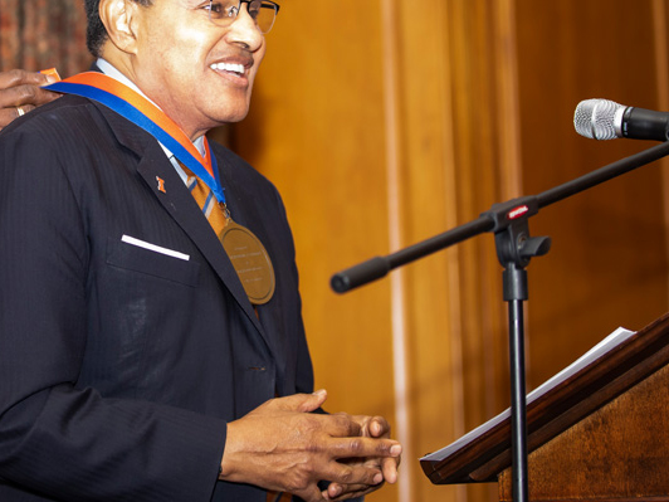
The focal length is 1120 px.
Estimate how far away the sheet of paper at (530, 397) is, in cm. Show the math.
Edge pixels: (430, 460), (629, 329)
Real size ≈ 33.6 cm
Apparent size = sqrt((629 - 430)^2 + (460 - 329)^2) = 238 px
Depth = focal length * real size / apparent size = 1120 * 33.6 / 238 = 158.1 cm
